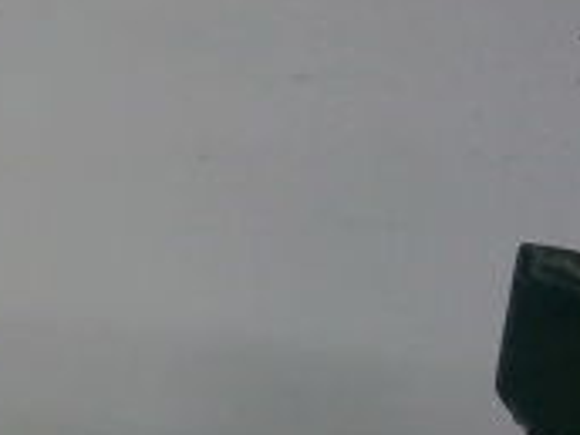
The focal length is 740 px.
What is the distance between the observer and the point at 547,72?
0.279m

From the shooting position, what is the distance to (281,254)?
8.75 inches

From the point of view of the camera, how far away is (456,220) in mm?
235

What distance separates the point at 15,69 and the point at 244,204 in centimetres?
11.1

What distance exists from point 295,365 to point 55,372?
6.5cm

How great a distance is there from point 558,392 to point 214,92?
0.193 meters

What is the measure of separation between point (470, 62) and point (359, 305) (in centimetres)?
11.3

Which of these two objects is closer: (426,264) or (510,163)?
(426,264)

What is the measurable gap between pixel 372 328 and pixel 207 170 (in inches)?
2.94

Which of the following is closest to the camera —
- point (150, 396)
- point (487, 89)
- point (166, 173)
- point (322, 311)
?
point (150, 396)

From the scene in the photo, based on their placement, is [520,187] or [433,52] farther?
[433,52]

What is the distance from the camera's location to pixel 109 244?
0.721 feet

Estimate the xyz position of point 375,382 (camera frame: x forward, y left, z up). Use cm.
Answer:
(19.8, -2.1, -4.3)

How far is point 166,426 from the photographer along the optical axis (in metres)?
0.185

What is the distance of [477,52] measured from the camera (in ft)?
0.935

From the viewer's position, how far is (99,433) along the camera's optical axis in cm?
18.1

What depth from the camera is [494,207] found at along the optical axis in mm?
239

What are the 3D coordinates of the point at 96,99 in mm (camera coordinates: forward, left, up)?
(260, 70, 43)

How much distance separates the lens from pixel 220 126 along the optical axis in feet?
0.837

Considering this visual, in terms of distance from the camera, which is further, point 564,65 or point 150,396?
point 564,65

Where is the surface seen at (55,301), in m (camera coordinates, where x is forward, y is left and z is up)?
(0.205, 0.068, -0.025)

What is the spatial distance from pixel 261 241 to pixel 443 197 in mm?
58

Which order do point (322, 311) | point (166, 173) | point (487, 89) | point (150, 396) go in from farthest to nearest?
point (487, 89)
point (166, 173)
point (322, 311)
point (150, 396)
